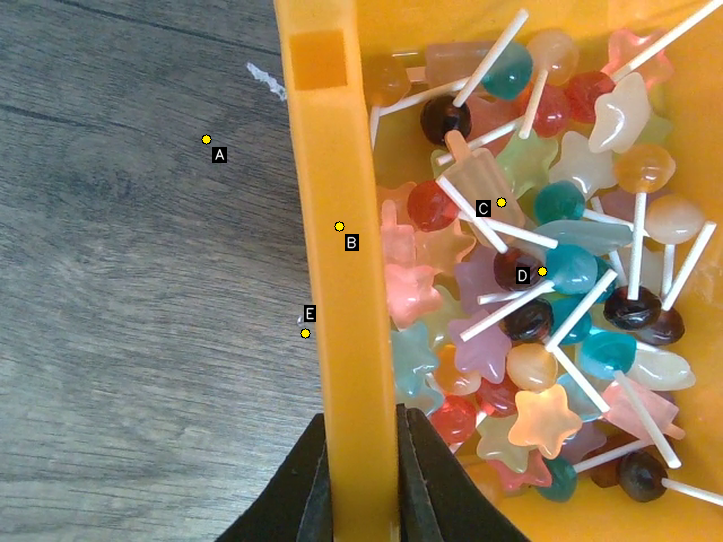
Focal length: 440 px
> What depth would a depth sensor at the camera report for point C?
approximately 12.1 centimeters
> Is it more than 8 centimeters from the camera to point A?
yes
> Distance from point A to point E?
approximately 6.6 centimeters
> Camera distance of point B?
approximately 6.1 centimeters
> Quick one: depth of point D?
approximately 12.2 centimeters
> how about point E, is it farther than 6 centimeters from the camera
yes
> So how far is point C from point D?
approximately 2.2 centimeters
